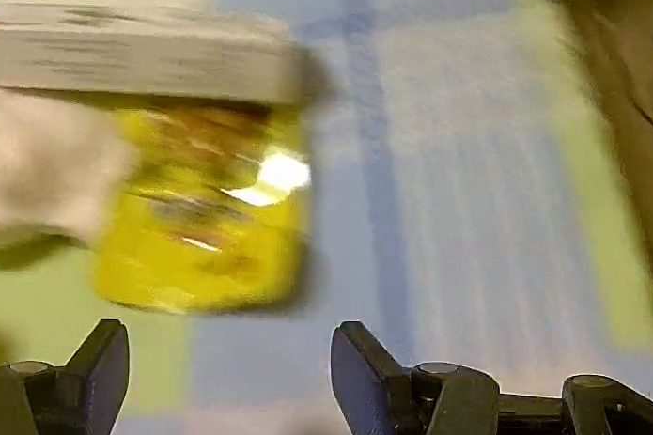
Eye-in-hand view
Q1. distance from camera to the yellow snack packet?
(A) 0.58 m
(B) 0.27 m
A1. B

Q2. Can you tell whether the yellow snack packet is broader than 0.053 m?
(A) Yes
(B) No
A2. A

